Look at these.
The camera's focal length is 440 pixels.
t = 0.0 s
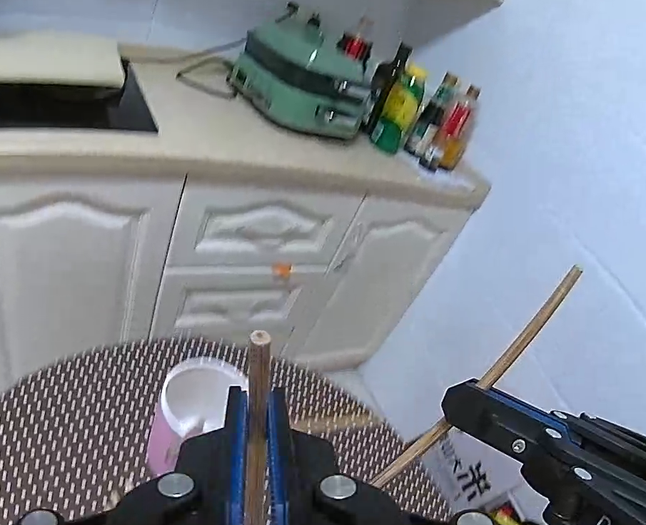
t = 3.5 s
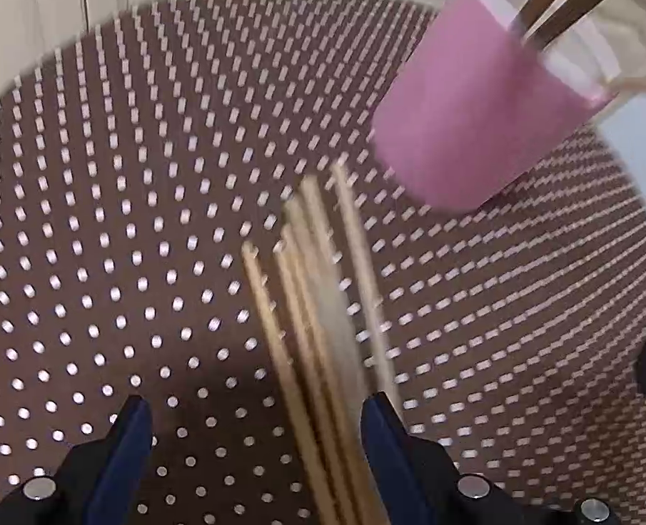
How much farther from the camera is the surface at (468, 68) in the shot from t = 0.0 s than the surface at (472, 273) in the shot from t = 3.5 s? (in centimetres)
95.6 centimeters
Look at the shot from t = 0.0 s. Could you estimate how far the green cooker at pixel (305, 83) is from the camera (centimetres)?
86.7 centimeters
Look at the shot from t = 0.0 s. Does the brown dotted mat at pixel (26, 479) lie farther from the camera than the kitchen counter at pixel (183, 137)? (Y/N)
N
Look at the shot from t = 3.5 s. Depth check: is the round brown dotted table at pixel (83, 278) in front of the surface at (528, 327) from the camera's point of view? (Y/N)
Y
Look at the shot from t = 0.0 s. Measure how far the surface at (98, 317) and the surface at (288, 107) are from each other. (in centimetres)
59.9 centimeters
